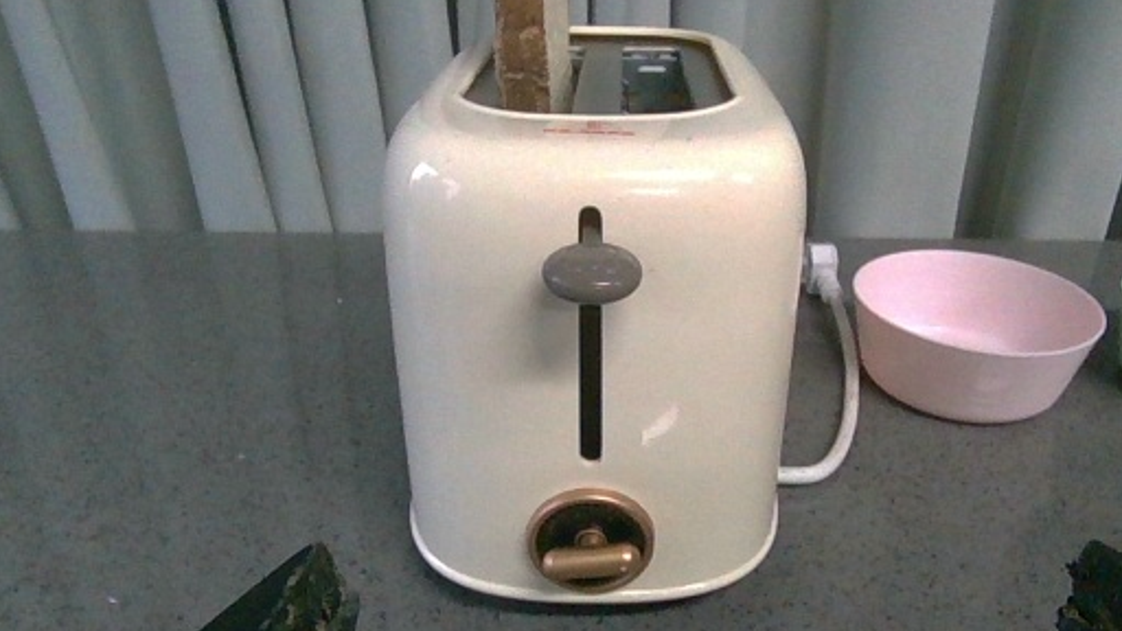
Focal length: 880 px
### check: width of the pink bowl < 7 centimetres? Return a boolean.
False

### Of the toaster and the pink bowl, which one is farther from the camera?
pink bowl

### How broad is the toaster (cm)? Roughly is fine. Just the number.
12

